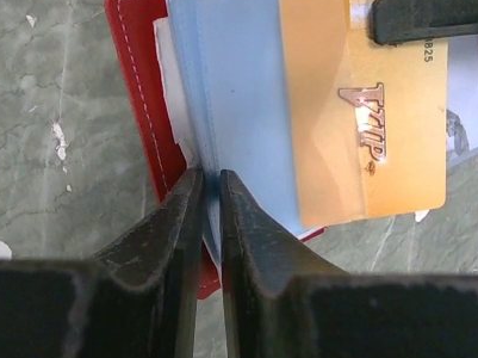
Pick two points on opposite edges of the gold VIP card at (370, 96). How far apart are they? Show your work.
True size ≈ 5.3 cm
Opposite edges: (289, 105), (446, 89)
Size in pixels = √((446 - 289)² + (105 - 89)²) = 158 px
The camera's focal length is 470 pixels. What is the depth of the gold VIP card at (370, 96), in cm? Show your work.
Distance = focal length · true size / size in pixels = 470 · 5.3 / 158 = 15.8 cm
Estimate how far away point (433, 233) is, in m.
0.212
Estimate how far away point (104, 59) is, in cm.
13.9
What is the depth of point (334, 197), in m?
0.160
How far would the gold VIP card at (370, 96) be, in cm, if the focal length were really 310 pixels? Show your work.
Distance = focal length · true size / size in pixels = 310 · 5.3 / 158 = 10.4 cm
